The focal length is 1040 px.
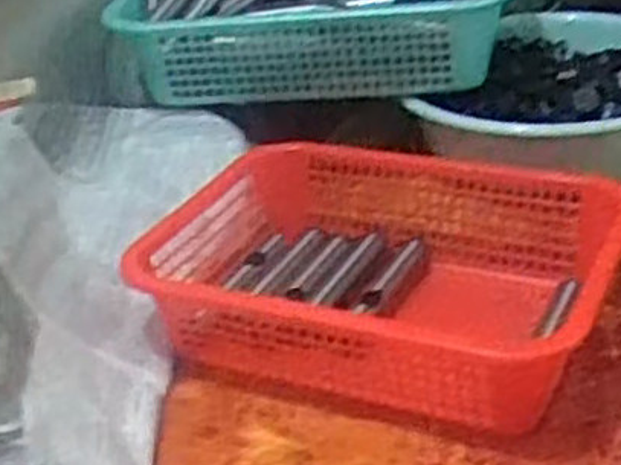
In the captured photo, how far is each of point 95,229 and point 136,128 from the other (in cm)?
11.2

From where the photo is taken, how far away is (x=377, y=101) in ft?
2.936

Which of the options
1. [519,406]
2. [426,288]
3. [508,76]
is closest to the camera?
[519,406]

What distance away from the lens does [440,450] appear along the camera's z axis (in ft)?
2.236

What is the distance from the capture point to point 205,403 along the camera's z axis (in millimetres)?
738

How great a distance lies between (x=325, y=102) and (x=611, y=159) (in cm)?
24.5

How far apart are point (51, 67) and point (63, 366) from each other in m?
0.343

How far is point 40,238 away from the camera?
771mm

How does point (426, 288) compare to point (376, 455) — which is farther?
point (426, 288)

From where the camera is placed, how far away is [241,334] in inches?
29.66

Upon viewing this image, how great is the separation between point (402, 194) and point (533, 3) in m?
0.315

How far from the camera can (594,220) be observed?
2.511 ft

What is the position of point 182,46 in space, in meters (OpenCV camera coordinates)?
(-0.109, -0.159, 0.880)

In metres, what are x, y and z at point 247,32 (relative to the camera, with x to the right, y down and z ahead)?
(-0.053, -0.168, 0.870)

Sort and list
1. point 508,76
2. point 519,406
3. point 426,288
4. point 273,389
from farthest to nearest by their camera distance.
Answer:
point 508,76 > point 426,288 > point 273,389 > point 519,406

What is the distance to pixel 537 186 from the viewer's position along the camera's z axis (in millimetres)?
809

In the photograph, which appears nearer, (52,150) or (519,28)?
(52,150)

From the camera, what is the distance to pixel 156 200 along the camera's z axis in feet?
2.889

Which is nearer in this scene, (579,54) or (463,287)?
(463,287)

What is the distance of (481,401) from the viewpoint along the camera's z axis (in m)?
0.663

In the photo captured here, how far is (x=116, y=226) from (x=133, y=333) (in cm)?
11.3

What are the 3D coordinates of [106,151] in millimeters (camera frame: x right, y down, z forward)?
(-175, -69, 890)

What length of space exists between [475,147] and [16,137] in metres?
0.366
